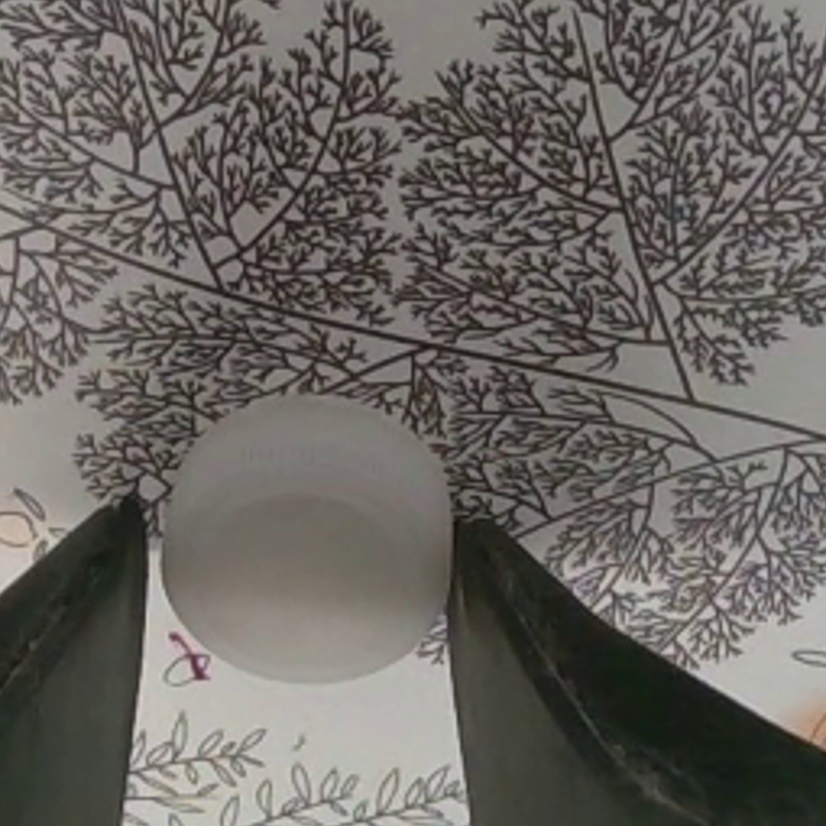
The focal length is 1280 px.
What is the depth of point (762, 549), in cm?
14.7
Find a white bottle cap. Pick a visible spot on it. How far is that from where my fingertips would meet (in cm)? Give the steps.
Where the fingertips would meet: at (292, 541), depth: about 14.9 cm
White bottle cap: at (306, 558), depth: about 13.6 cm
Ahead = object depth - fingertip depth = 13.6 - 14.9 = -1.3 cm
Right of the fingertips: about 0.2 cm
Down from the fingertips: about 0.0 cm
Straight-line distance = sqrt(ahead^2 + right^2 + down^2) = sqrt((-1.3)^2 + 0.2^2 + 0.0^2) = 1.3 cm
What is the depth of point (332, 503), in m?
0.14
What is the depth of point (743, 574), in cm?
14.9
